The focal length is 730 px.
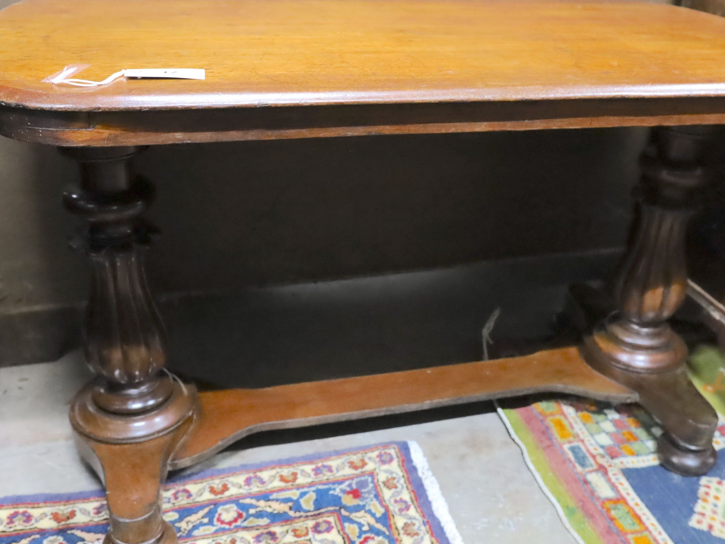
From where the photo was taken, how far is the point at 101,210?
1.08m

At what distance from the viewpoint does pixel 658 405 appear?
4.68ft

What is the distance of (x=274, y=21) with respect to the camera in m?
1.14

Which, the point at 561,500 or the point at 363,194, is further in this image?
the point at 363,194

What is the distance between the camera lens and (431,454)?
1450 mm

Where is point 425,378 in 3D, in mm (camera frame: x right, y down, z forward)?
(125, 210, 1443)

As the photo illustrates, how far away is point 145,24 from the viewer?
1083mm

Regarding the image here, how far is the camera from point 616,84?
36.0 inches

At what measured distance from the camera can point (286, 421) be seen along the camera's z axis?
52.5 inches

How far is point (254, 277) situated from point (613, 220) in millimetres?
992

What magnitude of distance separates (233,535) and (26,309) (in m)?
0.76

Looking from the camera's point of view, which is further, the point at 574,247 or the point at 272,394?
the point at 574,247

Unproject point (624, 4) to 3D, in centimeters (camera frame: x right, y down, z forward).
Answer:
(54, -55, 146)

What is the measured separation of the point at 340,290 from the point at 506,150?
1.83 ft

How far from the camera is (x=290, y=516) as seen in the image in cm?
131

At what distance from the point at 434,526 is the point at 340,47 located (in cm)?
82

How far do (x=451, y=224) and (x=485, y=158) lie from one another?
0.19 meters

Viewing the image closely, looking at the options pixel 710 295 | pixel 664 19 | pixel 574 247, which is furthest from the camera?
pixel 574 247

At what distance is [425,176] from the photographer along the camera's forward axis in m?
1.80

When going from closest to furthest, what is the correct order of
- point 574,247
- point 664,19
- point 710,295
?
point 664,19, point 710,295, point 574,247

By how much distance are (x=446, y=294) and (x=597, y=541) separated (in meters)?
0.83

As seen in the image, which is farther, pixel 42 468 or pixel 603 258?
pixel 603 258

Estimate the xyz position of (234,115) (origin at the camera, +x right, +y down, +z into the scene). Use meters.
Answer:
(-0.14, -0.18, 0.83)
